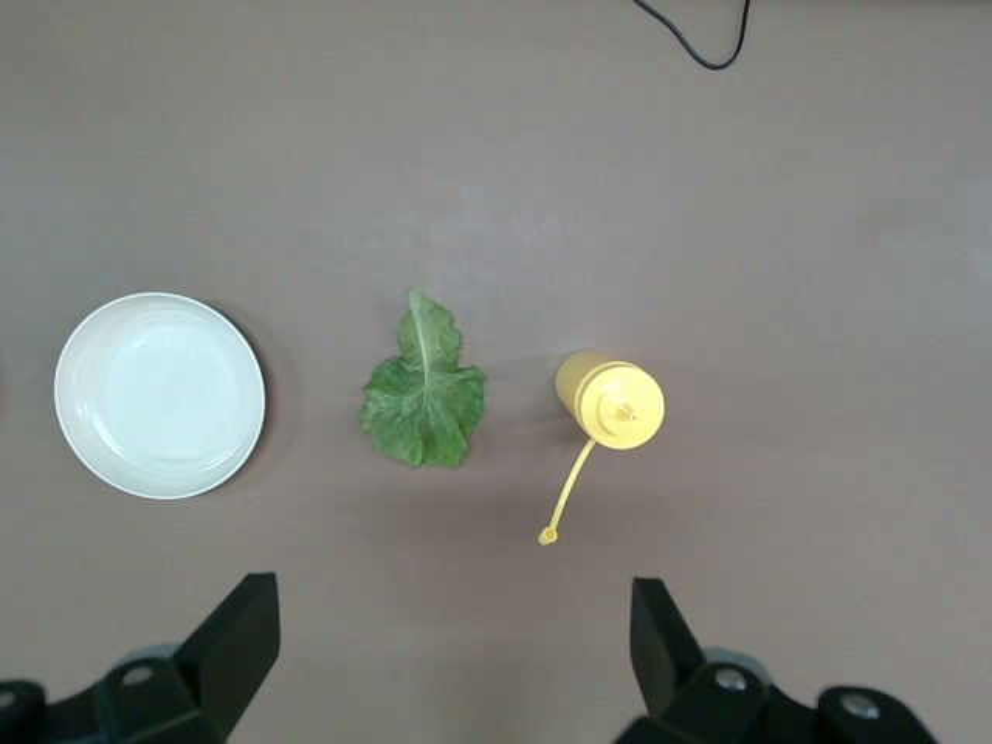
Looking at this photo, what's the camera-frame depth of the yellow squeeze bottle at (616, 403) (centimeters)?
42.1 centimeters
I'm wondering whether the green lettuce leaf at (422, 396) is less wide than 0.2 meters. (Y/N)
Y
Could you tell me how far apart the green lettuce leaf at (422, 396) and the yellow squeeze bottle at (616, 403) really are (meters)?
0.223 meters
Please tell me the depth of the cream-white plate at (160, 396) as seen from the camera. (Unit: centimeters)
58.5 centimeters
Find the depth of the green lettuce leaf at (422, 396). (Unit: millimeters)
581 millimeters
